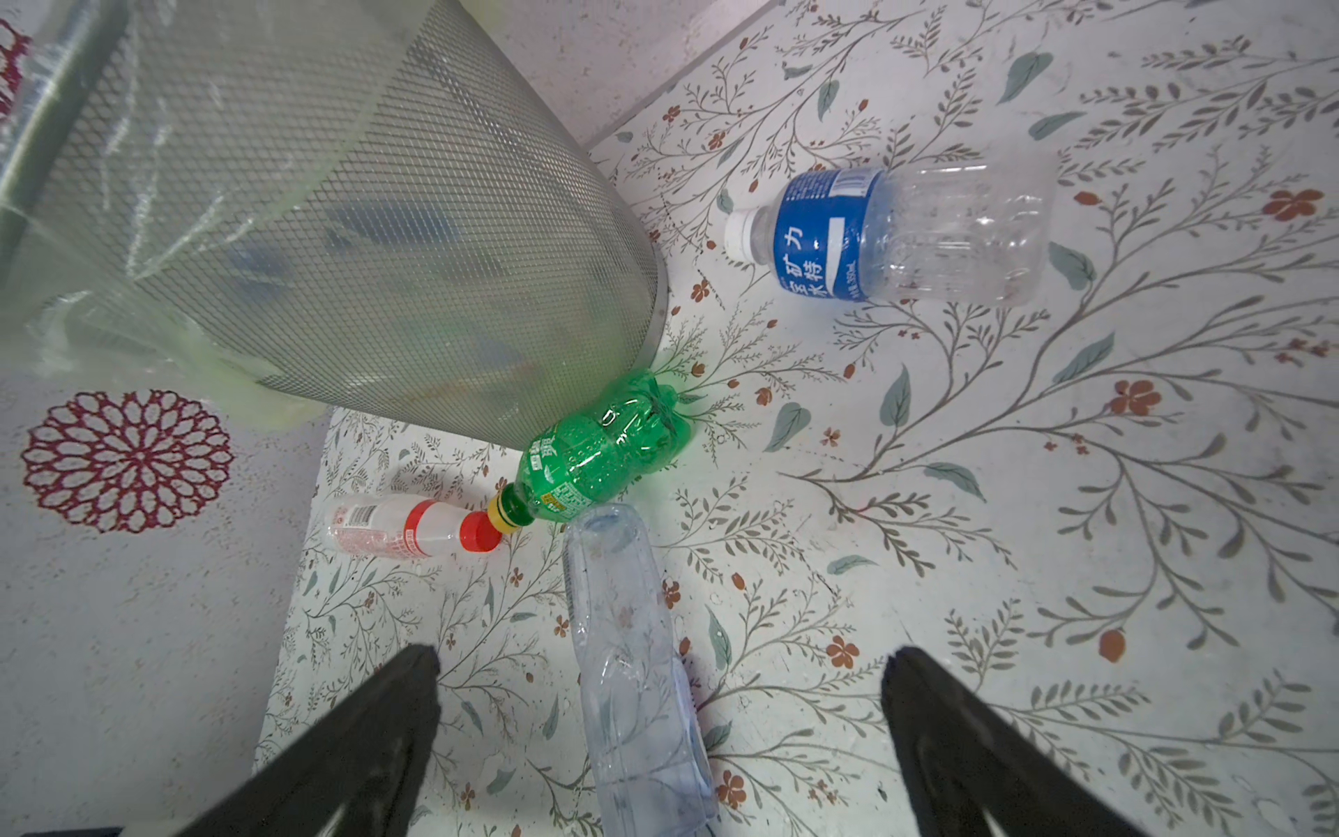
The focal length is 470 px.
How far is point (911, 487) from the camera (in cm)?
23.6
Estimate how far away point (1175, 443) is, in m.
0.187
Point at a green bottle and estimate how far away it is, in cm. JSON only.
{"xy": [621, 440], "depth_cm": 29.3}
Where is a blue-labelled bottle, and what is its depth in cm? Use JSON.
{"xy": [918, 231], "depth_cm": 22.2}
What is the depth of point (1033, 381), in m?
0.220
